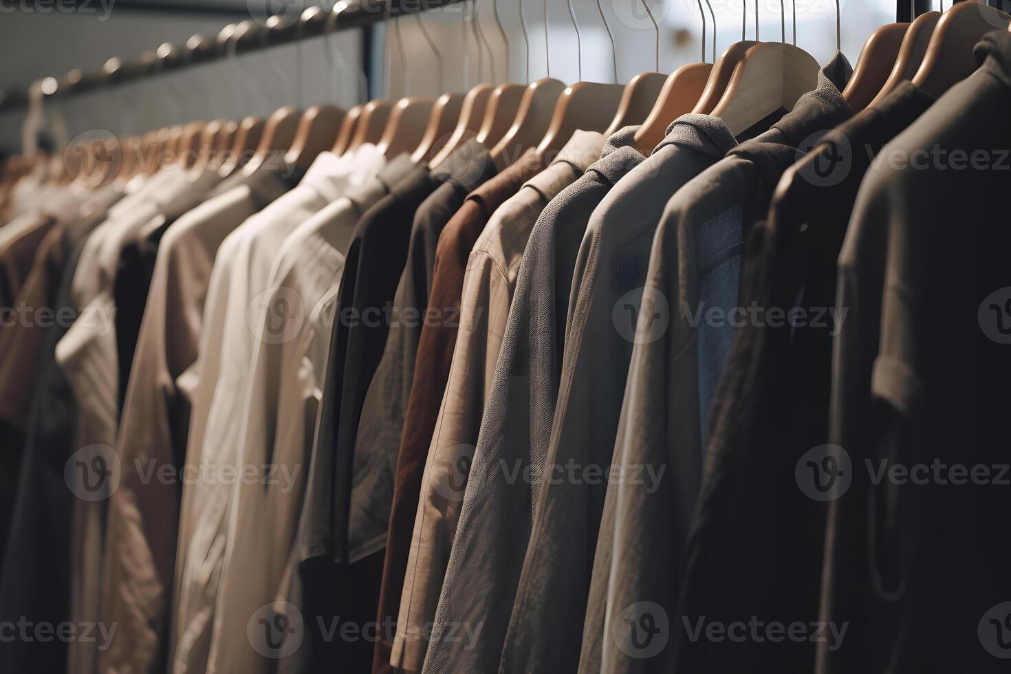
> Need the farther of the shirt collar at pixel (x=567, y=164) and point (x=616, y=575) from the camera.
the shirt collar at pixel (x=567, y=164)
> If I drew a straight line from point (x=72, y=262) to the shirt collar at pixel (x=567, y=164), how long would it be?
roughly 0.86 meters
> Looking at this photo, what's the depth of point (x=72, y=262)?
roughly 2.03 meters
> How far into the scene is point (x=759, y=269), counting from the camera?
roughly 1.28 meters
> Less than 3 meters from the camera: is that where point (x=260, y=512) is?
yes
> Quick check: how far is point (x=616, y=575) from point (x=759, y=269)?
roughly 0.33 meters
